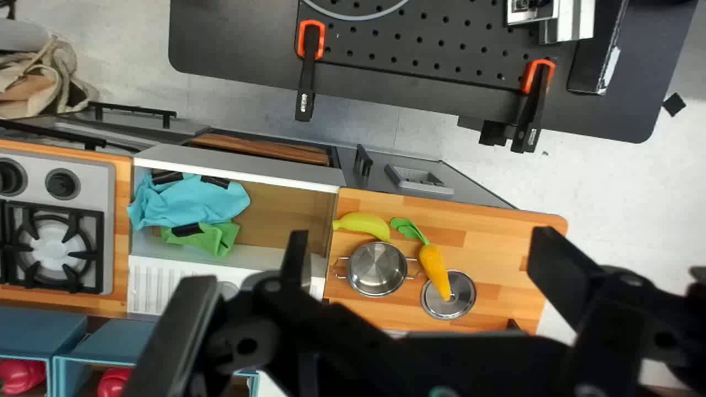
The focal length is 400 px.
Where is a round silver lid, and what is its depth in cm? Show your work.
Position in the image: (442, 309)
Edges: (423, 308), (473, 284)
Apparent size = √((473 − 423)² + (308 − 284)²) = 55 px
Physical size ≈ 9.7 cm
Distance = focal length × physical size ÷ apparent size = 400 × 9.7 ÷ 55 = 70.5 cm
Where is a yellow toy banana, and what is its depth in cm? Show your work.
Position in the image: (364, 222)
Edges: (340, 218), (389, 230)
Apparent size = √((389 − 340)² + (230 − 218)²) = 50 px
Physical size ≈ 8.3 cm
Distance = focal length × physical size ÷ apparent size = 400 × 8.3 ÷ 50 = 66.4 cm
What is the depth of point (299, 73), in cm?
54.5
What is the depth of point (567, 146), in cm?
128.6
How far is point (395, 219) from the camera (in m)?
0.684
